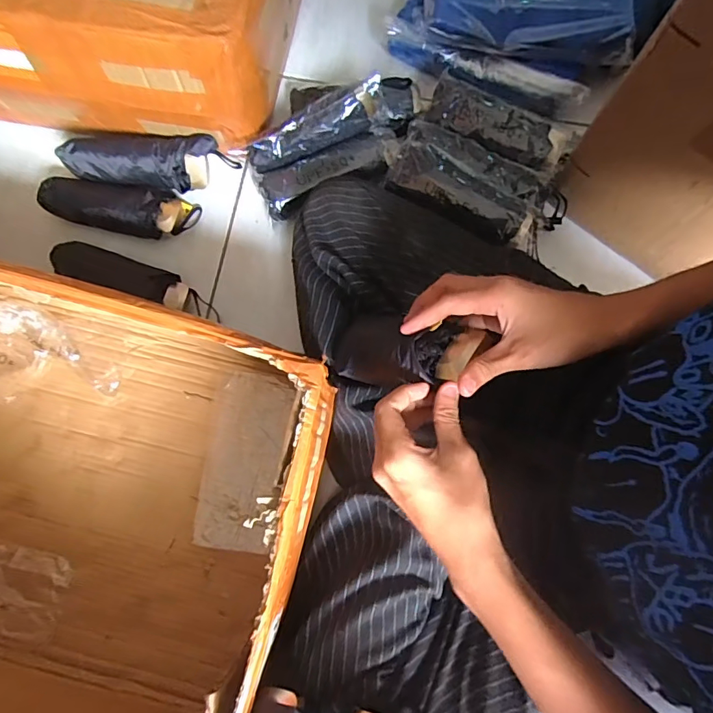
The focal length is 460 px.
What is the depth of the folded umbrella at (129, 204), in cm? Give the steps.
Endpoints: (37, 190), (197, 223)
Physical size: about 20.9 cm
Apparent size = sqrt((197 - 37)^2 + (223 - 190)^2) = 163 px
Distance from the camera = focal length * physical size / apparent size = 460 * 20.9 / 163 = 59.0 cm
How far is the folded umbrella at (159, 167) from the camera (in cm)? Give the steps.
Endpoints: (60, 162), (241, 165)
Physical size: about 23.4 cm
Apparent size = sqrt((241 - 60)^2 + (165 - 162)^2) = 181 px
Distance from the camera = focal length * physical size / apparent size = 460 * 23.4 / 181 = 59.5 cm
